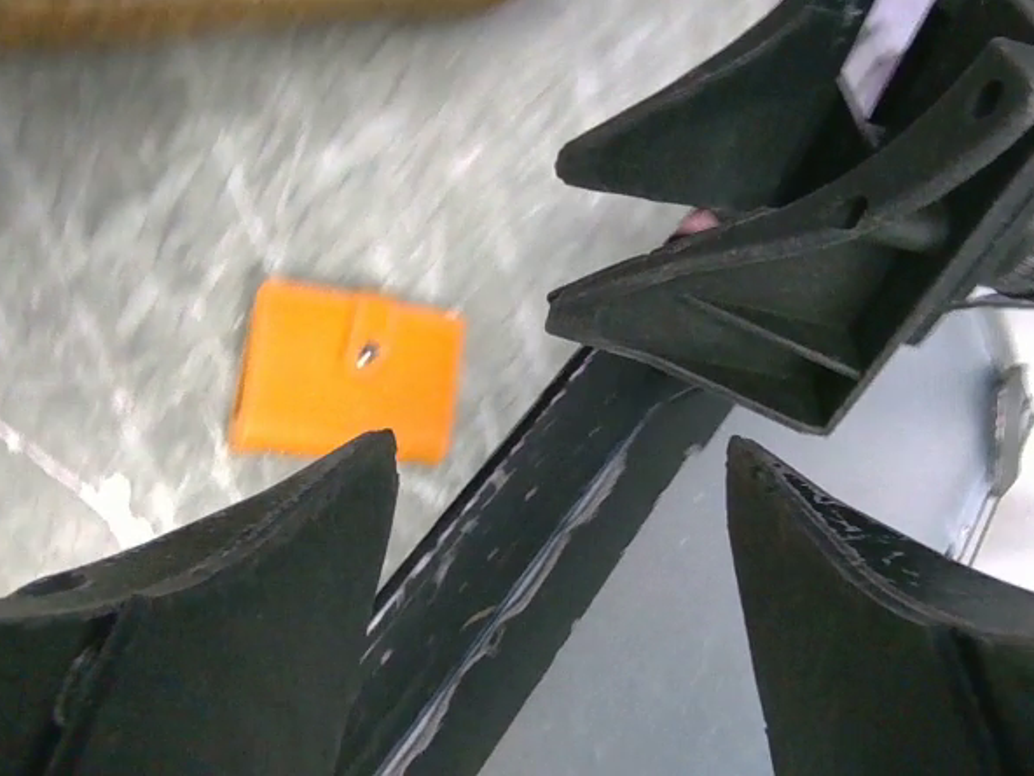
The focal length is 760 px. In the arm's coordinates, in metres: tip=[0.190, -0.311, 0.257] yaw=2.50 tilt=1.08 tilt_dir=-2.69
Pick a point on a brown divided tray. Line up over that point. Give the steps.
Brown divided tray: pixel (7, 7)
Spot straight below the gripper: (220, 400)
Error right in the image ≈ -0.081 m
Error up in the image ≈ 0.134 m
Image right, in the arm's axes = (cos(yaw), sin(yaw)) = (cos(2.50), sin(2.50)) = (-0.801, 0.598)
Image up, in the arm's axes = (-sin(yaw), cos(yaw)) = (-0.598, -0.801)
Move = error right × image right + error up × image up = -0.081 × (-0.801, 0.598) + 0.134 × (-0.598, -0.801) = (-0.015, -0.156) m
New position = tip + move = (0.190, -0.311) + (-0.015, -0.156) = (0.175, -0.467) m
Length of the move = √((-0.015)² + (-0.156)²) = 0.157 m
Already lined up (within 0.02 m)? 0.157 ≥ 0.02, so no
